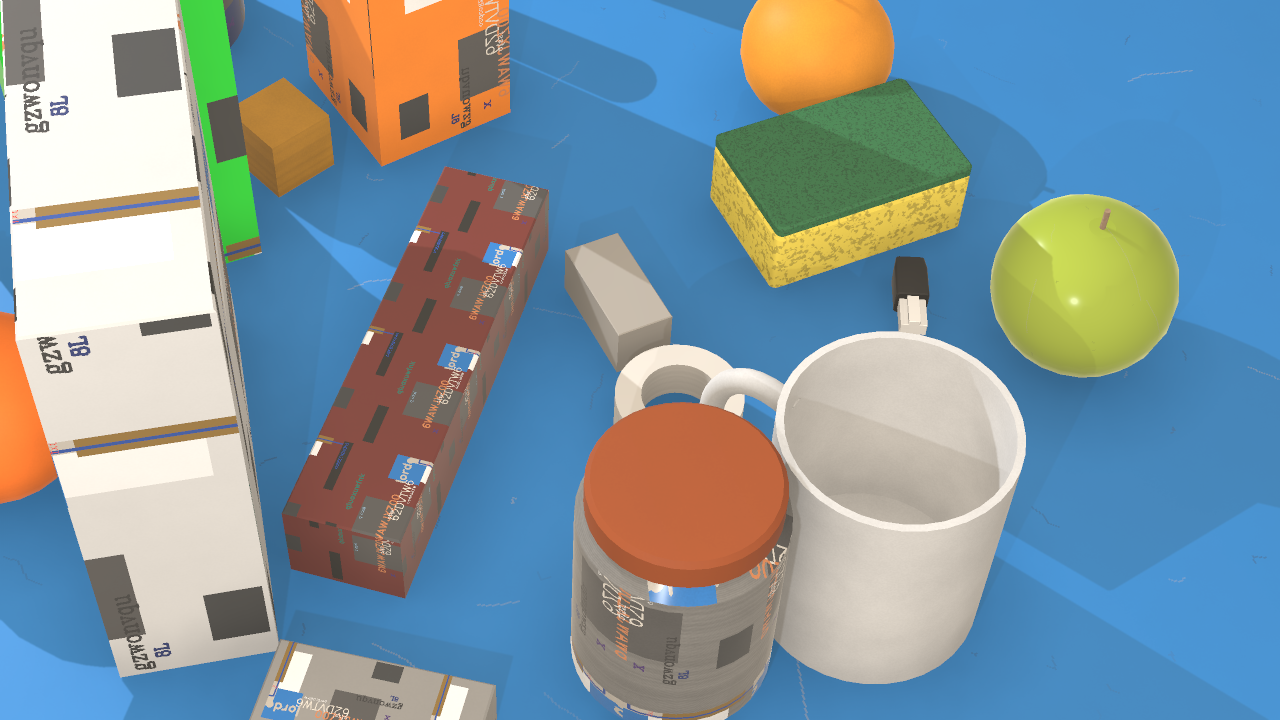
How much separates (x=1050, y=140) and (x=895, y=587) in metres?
0.325

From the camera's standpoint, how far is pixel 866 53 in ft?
3.044

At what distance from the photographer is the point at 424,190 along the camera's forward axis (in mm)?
934

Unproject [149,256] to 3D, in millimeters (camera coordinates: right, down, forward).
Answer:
(-153, -32, 635)

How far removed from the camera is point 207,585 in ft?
2.409

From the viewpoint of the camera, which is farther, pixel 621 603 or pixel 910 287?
pixel 910 287

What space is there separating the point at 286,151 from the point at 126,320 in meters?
0.304

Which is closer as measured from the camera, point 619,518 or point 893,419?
point 619,518

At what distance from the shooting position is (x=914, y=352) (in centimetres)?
75.9

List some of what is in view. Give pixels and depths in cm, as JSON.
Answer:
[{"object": "box", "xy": [133, 328], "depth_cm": 62.0}, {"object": "block", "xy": [616, 299], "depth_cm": 86.4}]

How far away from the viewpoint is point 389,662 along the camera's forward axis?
29.45 inches

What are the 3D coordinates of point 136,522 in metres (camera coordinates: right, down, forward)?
(-0.172, 0.056, 0.696)

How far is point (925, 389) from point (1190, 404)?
0.533ft

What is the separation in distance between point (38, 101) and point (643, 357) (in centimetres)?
28.1

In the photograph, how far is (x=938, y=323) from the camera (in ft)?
2.940

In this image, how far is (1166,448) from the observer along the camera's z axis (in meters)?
0.858

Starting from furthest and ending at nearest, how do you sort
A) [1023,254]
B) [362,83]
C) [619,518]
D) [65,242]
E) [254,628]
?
[362,83] > [1023,254] > [254,628] > [619,518] > [65,242]

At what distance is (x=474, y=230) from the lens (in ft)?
2.840
